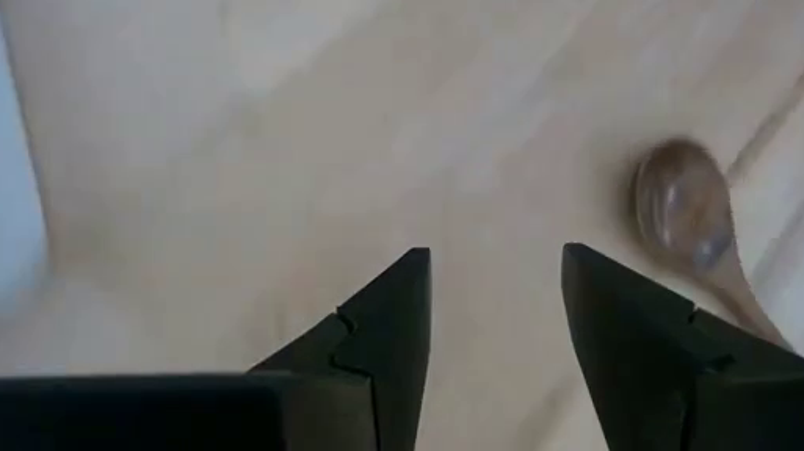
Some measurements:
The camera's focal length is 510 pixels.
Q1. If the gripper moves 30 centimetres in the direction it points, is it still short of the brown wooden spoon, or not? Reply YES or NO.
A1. NO

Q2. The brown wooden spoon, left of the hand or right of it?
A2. right

